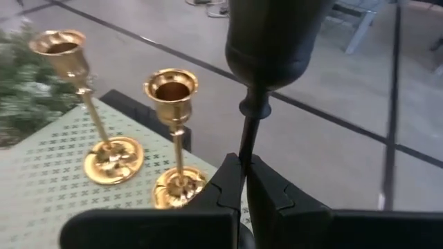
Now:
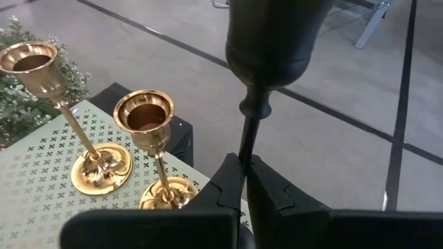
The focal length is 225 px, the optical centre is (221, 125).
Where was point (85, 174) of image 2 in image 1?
[98, 163]
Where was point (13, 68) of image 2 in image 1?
[45, 51]
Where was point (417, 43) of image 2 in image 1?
[403, 49]
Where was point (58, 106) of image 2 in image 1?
[80, 92]
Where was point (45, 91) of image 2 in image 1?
[70, 76]
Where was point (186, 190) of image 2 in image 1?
[198, 178]
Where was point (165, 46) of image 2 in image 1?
[161, 55]
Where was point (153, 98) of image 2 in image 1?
[179, 76]
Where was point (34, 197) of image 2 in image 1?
[48, 188]
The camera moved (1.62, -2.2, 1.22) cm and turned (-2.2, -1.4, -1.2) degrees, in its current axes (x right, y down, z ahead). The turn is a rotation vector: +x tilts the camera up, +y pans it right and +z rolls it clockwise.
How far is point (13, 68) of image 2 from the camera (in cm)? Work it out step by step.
Match in image 1: (45, 51)
Lens distortion: small
Corrected for the turn = (45, 51) rotated by (2.2, 1.4, 1.2) degrees = (53, 39)
Disparity in x = 53 - 13 = 40 px
Pixels from centre = 53 - 221 = -168 px
Depth = (focal length × move right - pixels from centre × move ahead) / disparity = (225 × 1.62 - (-168) × 1.22) / 40 = (364.5 - (-204.96)) / 40 = 569.46 / 40 = 14.2 cm
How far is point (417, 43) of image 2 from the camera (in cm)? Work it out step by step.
Match in image 1: (403, 49)
Lens distortion: small
Corrected for the turn = (403, 49) rotated by (2.2, 1.4, 1.2) degrees = (417, 42)
Disparity in y = 42 - 43 = -1 px, too small to triangulate
Depth ≈ 246.5 cm
